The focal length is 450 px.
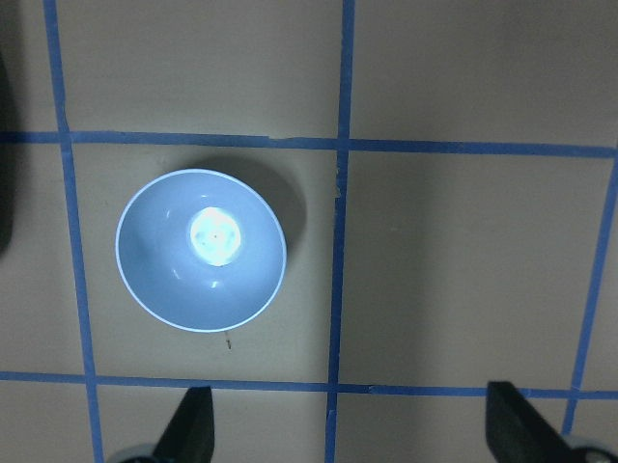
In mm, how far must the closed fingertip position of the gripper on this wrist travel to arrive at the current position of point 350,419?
324

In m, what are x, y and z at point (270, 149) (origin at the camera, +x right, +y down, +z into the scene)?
(-0.035, -0.072, 0.388)

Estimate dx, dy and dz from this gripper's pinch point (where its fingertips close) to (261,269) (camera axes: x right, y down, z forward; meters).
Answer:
(-0.056, -0.026, 0.231)

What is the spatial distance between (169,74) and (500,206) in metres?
0.307

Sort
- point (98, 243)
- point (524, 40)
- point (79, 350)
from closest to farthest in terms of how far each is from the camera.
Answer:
point (524, 40) < point (98, 243) < point (79, 350)

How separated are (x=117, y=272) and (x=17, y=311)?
0.352 feet

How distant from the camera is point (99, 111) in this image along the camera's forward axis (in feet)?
1.247

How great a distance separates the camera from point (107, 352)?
439 mm

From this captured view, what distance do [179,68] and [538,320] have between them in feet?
1.300

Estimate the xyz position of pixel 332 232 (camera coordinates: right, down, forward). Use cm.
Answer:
(1.9, 0.0, 40.7)

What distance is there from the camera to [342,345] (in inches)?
17.13

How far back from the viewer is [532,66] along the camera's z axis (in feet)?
1.206

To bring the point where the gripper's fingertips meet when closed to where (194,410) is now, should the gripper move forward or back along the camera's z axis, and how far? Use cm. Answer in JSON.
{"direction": "back", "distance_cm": 3.3}

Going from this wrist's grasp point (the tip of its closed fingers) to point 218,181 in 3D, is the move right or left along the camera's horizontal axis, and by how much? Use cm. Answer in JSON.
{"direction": "left", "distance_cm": 8.8}

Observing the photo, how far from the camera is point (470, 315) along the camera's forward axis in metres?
0.425

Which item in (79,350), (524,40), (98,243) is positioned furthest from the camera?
(79,350)

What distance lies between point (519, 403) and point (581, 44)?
35.0 cm

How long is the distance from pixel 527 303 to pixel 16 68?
1.625 ft

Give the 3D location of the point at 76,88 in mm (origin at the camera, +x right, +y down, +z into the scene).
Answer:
(-197, -122, 375)

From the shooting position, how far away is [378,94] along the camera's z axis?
37.4 cm

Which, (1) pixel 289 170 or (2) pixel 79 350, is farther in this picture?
(2) pixel 79 350

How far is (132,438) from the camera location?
1.521ft

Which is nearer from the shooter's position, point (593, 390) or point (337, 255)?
point (337, 255)

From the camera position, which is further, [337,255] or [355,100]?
[337,255]

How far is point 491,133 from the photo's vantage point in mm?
382

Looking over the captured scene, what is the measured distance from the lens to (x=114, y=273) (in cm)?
42.0

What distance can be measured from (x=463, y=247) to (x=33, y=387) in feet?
1.457
